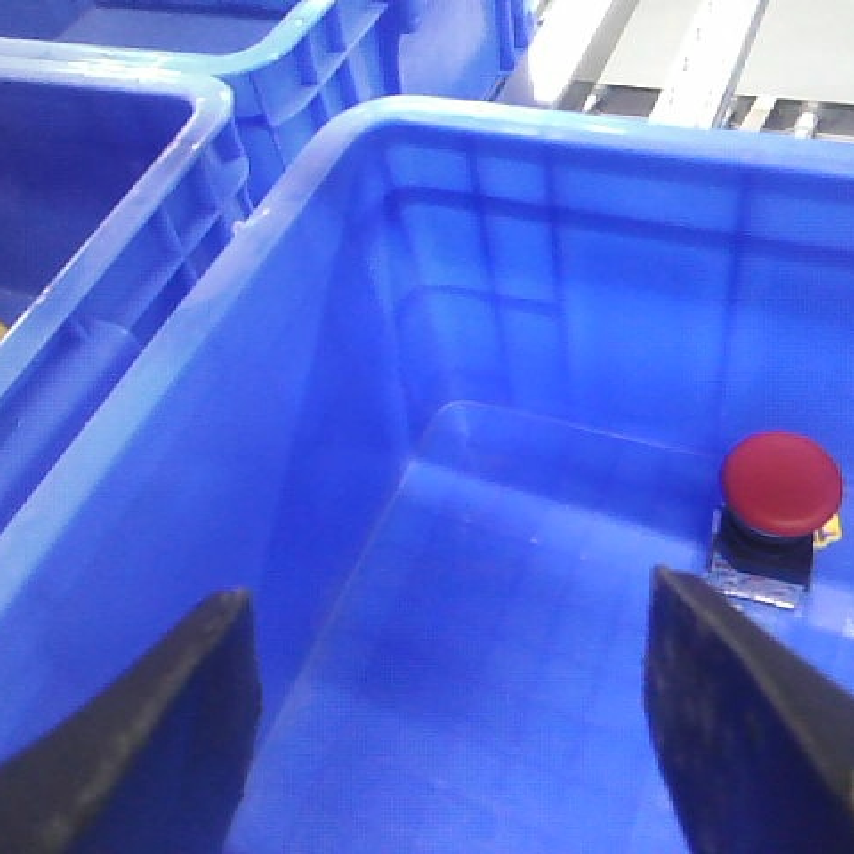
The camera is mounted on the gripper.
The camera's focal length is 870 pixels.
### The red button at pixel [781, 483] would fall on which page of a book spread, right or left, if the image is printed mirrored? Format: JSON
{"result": "left"}

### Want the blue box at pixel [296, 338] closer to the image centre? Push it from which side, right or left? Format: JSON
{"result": "left"}

